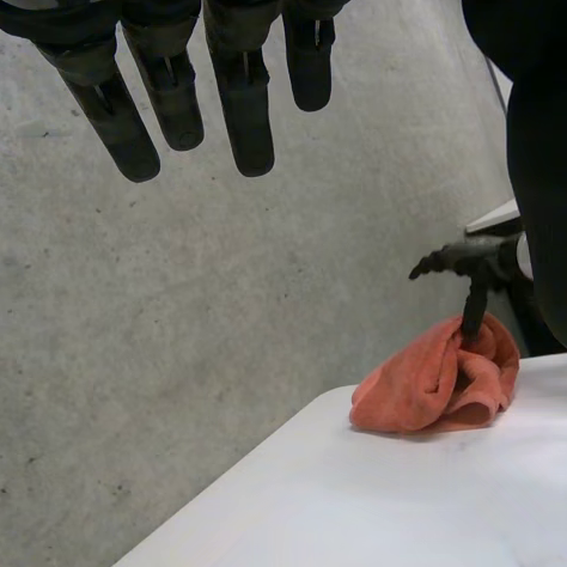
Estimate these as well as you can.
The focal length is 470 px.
(1) Give the true size of the towel seen at column 438, row 386 along its longest axis. Round it. Answer in a sentence.
Solution: Along its longest axis, the towel seen at column 438, row 386 measures 23 cm.
(2) For a two-finger grasp, how wide is the towel seen at column 438, row 386? Round it. Answer in a sentence.
Solution: Width-wise, the towel seen at column 438, row 386 comes in at 13 cm.
(3) What's the depth to the towel seen at column 438, row 386? Round it. Answer in a sentence.
Solution: The towel seen at column 438, row 386 lies at roughly 57 cm from the camera.
